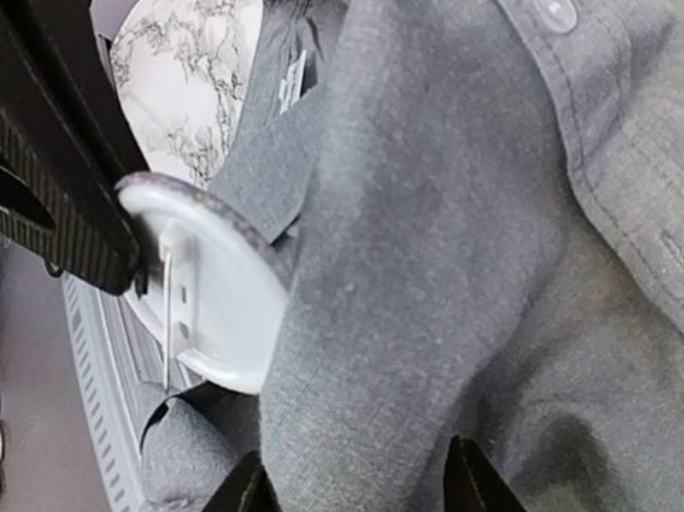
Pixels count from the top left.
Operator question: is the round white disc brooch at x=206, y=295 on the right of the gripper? no
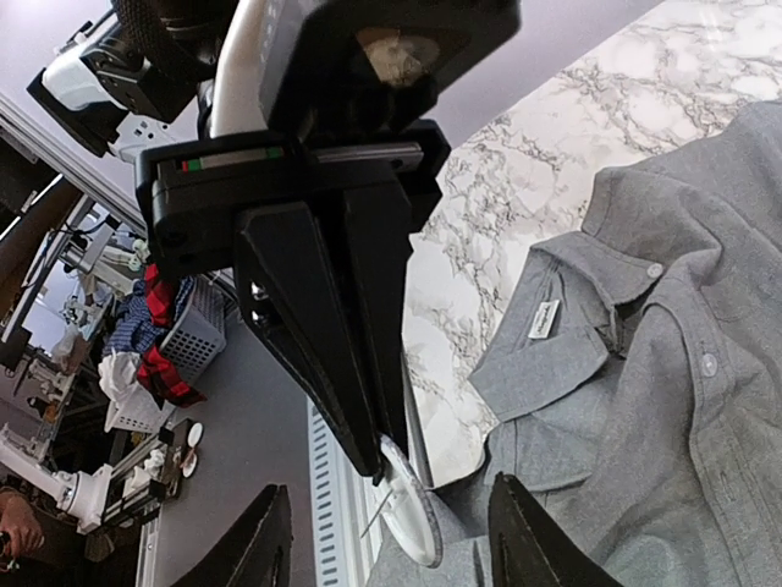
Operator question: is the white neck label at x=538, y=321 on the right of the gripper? yes
